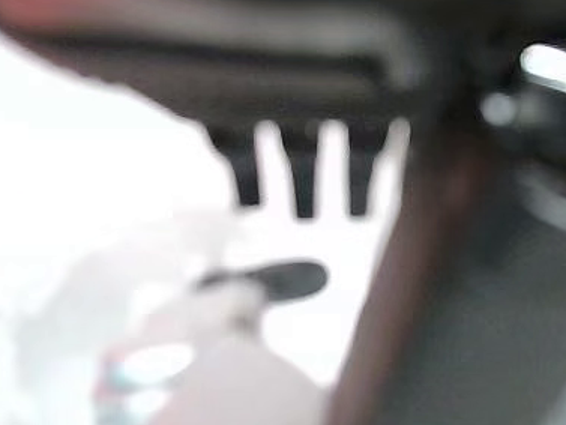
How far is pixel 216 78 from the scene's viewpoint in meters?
0.071

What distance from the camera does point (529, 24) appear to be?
0.163 ft

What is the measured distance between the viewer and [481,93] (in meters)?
0.060

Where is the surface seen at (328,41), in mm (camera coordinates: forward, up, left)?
(56, 20, -6)

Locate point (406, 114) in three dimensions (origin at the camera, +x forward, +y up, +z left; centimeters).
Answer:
(7.0, 1.5, -1.9)

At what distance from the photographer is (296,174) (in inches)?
6.67

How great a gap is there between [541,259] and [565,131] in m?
0.022

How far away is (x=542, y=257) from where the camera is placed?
0.062m

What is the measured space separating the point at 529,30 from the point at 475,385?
0.074 meters

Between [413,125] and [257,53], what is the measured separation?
0.027m

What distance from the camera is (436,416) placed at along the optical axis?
103 millimetres

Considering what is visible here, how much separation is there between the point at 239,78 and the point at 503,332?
6.6 cm

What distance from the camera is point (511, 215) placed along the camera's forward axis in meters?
0.062

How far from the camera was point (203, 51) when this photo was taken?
0.207ft

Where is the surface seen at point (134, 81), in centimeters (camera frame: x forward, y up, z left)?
(7.7, 2.0, 2.3)

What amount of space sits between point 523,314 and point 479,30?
0.169 feet

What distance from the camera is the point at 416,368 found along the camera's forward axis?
96 millimetres
